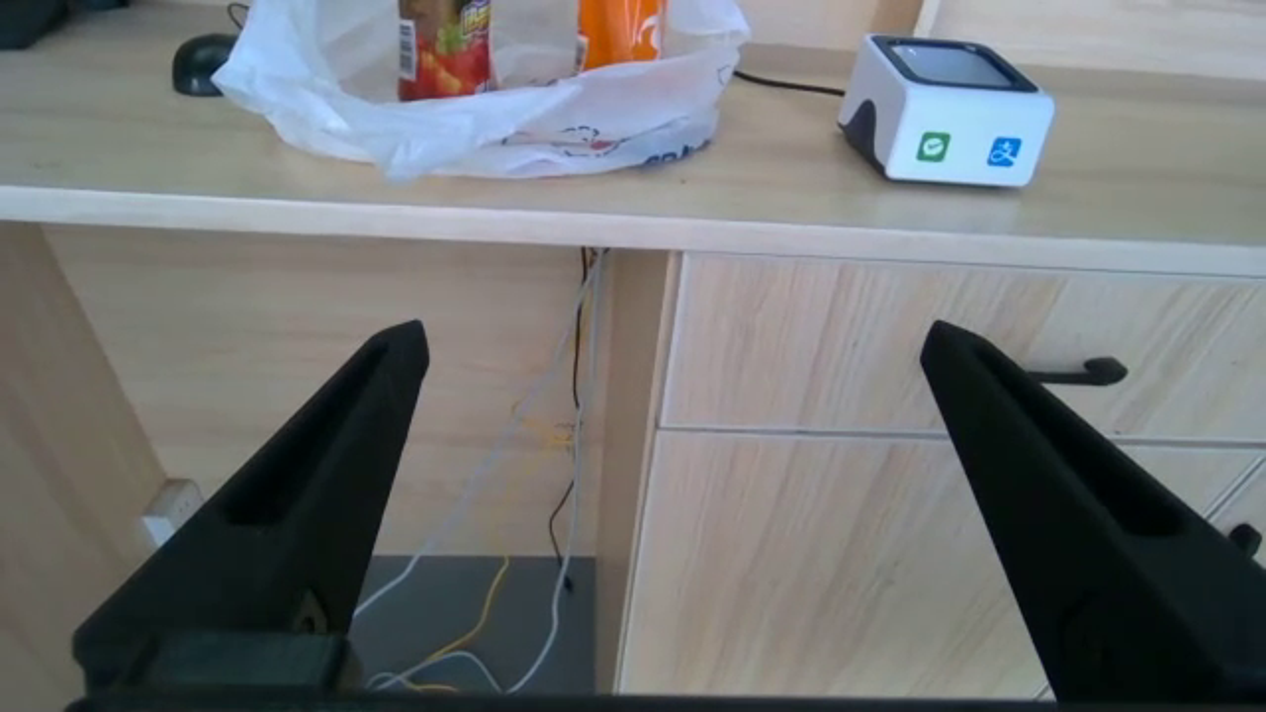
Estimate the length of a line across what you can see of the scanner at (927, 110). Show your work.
Actual size ≈ 13.0 cm
Edges: (842, 104), (1053, 119)
Apparent size = √((1053 − 842)² + (119 − 104)²) = 212 px
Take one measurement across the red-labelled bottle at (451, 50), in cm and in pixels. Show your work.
Actual size ≈ 5.3 cm
Edges: (400, 50), (489, 50)
Apparent size = 489 − 400 = 89 px
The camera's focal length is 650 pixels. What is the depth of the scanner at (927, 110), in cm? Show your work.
Distance = focal length × actual size / apparent size = 650 × 13.0 / 212 = 39.9 cm
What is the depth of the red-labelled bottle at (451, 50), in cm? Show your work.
Distance = focal length × actual size / apparent size = 650 × 5.3 / 89 = 38.7 cm
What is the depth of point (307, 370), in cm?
97.6
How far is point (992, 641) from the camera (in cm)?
65.2
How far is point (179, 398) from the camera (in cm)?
101.1
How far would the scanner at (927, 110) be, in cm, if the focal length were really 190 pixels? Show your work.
Distance = focal length × actual size / apparent size = 190 × 13.0 / 212 = 11.7 cm
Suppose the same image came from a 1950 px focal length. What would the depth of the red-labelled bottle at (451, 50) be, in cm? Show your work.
Distance = focal length × actual size / apparent size = 1950 × 5.3 / 89 = 116.1 cm
